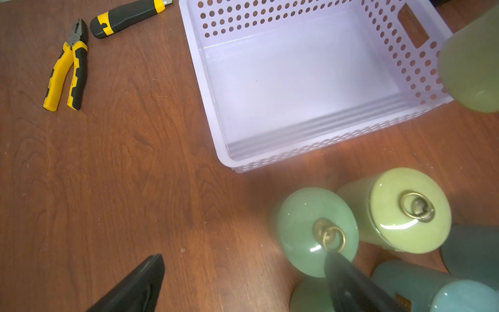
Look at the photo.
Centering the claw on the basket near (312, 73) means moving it 120 mm to the right and 77 mm up.
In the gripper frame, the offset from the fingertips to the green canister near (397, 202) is 148 mm to the right, 22 mm down and 72 mm forward.
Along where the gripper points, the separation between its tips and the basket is 282 mm.
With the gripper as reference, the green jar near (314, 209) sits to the right.
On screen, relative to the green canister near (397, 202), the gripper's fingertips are lower.
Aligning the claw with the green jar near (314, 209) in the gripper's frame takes 66 mm to the right and 28 mm down.
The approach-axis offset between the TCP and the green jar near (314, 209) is 68 mm.
